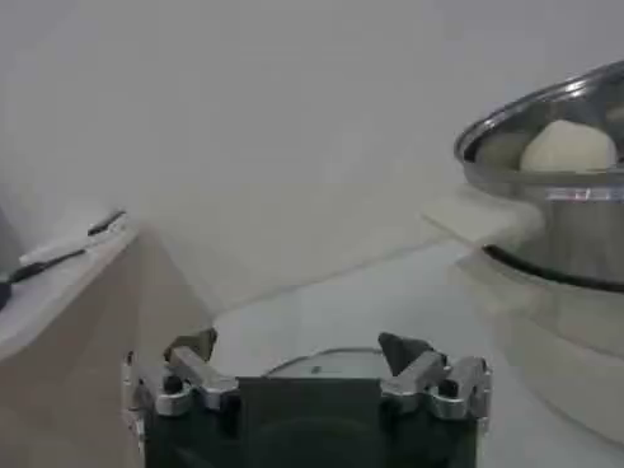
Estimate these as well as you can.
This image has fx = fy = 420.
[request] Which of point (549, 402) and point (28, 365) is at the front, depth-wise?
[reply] point (549, 402)
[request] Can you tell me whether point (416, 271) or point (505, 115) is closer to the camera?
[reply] point (505, 115)
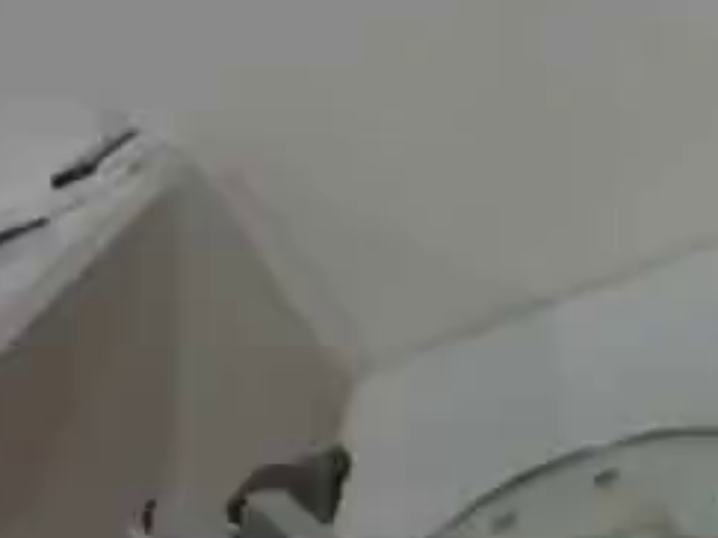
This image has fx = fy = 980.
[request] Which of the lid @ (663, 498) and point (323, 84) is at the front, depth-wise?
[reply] the lid @ (663, 498)
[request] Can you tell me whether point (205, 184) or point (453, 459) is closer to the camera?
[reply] point (453, 459)
